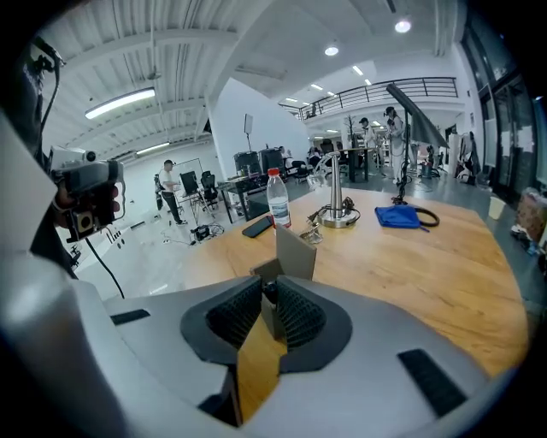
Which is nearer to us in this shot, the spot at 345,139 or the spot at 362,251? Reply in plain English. Comparing the spot at 345,139 with the spot at 362,251, the nearer to the camera is the spot at 362,251.
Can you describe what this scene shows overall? A gripper with dark ridged fingers is in the foreground, in front of a wooden table holding a bottle with a red cap, a dark phone-like object, a metal stand and a blue cloth-like item. Behind the table is a large, bright room with white walls, chairs, equipment and a few people. An upper level with a railing is visible in the background.
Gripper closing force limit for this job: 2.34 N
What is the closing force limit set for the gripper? The closing force limit is 2.34 N.
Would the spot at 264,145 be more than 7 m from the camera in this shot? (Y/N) N
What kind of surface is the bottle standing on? It is standing on a light brown wooden tabletop.
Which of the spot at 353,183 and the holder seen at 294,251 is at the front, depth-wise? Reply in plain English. Between the holder seen at 294,251 and the spot at 353,183, the nearer to the camera turns out to be the holder seen at 294,251.
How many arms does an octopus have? An octopus has eight arms.
